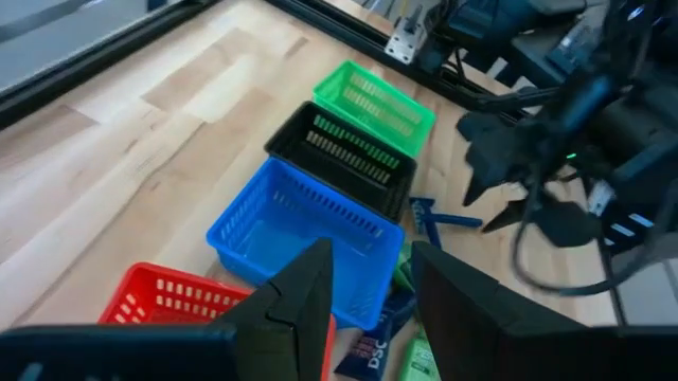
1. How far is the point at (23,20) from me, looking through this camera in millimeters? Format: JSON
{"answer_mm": 1478}
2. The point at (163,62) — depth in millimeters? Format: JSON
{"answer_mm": 434}
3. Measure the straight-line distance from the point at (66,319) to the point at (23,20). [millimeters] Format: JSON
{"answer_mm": 1897}
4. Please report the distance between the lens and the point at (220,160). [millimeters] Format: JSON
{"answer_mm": 381}
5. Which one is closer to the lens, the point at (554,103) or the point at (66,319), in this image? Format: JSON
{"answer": "point at (66,319)"}
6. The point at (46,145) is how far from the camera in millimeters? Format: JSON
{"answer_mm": 319}
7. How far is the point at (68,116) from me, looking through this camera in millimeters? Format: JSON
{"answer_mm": 344}
